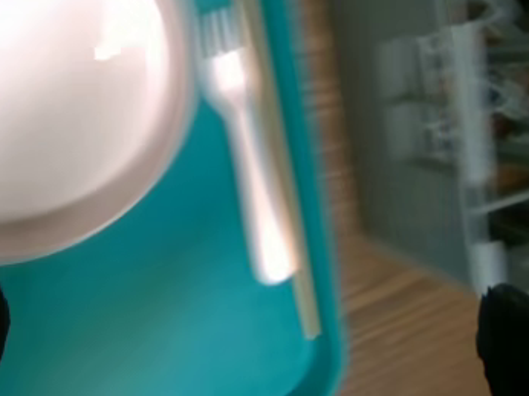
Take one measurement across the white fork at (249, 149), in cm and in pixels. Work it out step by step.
Real size ≈ 15.8 cm
Edges: (212, 13), (284, 279)
Apparent size = √((284 − 212)² + (279 − 13)²) = 276 px
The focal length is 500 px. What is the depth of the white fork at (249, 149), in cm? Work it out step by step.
Depth = focal length × real size / apparent size = 500 × 15.8 / 276 = 28.6 cm
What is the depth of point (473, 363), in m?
0.34
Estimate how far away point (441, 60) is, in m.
0.21
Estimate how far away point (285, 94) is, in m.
0.28
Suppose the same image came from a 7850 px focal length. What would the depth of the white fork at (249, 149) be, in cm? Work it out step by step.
Depth = focal length × real size / apparent size = 7850 × 15.8 / 276 = 449.4 cm
